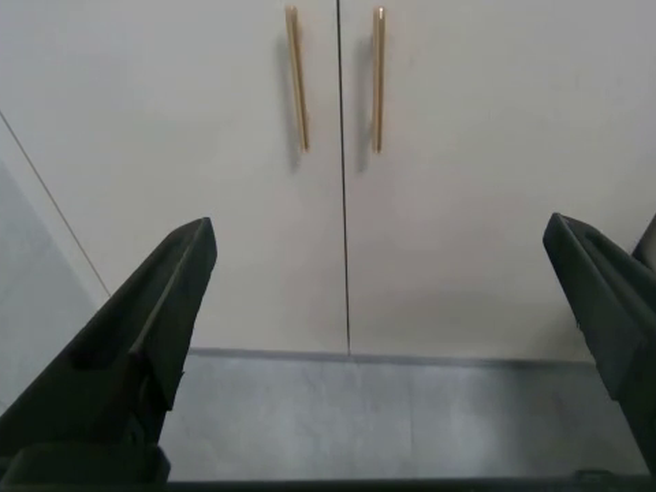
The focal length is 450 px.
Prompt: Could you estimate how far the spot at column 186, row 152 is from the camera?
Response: ~585 millimetres

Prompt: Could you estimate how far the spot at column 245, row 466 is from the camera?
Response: ~868 millimetres

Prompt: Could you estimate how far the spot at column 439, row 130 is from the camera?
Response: ~530 millimetres

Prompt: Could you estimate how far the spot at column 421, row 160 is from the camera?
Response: ~562 millimetres

